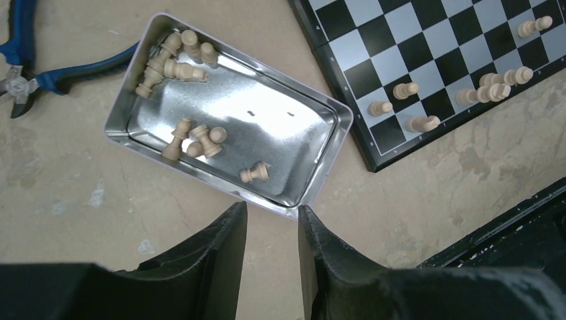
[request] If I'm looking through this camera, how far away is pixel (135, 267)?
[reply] 0.299 metres
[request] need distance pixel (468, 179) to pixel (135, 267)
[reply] 0.388 metres
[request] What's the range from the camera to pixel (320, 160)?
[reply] 0.306 metres
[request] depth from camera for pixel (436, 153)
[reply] 0.332 metres
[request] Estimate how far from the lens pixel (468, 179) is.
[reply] 0.342 metres
